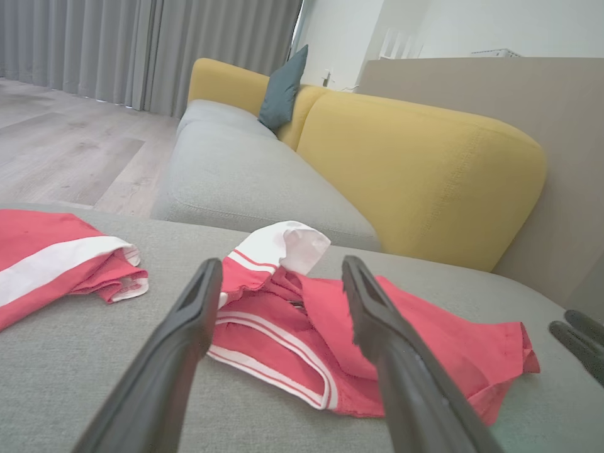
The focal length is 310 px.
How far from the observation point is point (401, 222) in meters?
0.817

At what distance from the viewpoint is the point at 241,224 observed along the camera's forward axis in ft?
2.124

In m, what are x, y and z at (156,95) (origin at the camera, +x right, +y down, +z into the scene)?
(-1.583, -1.432, 3.266)

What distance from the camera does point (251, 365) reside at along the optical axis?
0.805 ft

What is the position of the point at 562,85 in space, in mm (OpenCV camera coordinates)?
(674, -364, 822)

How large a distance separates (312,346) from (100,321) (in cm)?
18.5

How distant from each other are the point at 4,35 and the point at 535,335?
14.320 feet

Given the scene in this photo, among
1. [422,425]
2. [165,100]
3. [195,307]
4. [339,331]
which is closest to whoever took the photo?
[422,425]

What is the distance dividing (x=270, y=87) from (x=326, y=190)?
1.394 m

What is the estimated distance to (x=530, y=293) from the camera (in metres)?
0.659

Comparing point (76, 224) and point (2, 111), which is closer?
point (76, 224)

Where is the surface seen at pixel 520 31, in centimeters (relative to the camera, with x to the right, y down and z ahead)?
(85.6, -76.5, 124.7)

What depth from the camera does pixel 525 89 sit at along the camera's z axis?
919 mm

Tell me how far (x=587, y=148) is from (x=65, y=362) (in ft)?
3.417

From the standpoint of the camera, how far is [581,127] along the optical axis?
30.18 inches

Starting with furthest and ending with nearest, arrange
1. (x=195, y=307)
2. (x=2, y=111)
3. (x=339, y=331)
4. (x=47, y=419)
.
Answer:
(x=2, y=111), (x=339, y=331), (x=47, y=419), (x=195, y=307)

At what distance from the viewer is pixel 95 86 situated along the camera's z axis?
120.22 inches

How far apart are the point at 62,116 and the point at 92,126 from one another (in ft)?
0.808

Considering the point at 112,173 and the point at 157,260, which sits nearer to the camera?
the point at 157,260

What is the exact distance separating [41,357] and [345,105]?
4.264 ft

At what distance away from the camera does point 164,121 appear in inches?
119.64

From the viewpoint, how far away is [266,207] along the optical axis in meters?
0.695

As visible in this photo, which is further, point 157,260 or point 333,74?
point 333,74
